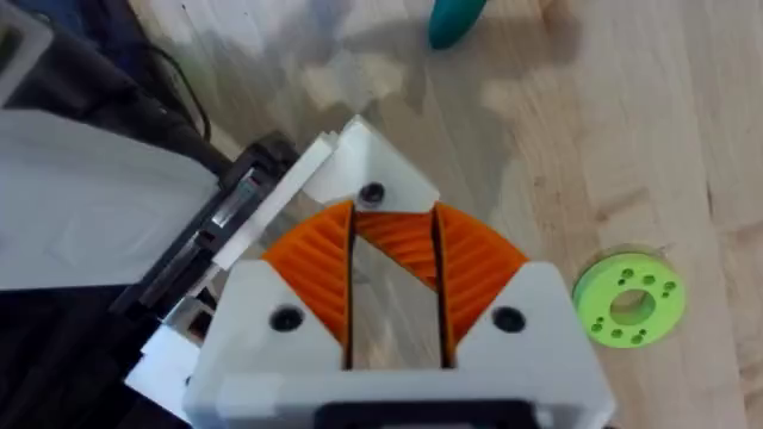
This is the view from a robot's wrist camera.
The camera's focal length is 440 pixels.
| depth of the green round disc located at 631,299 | 39.2 cm |
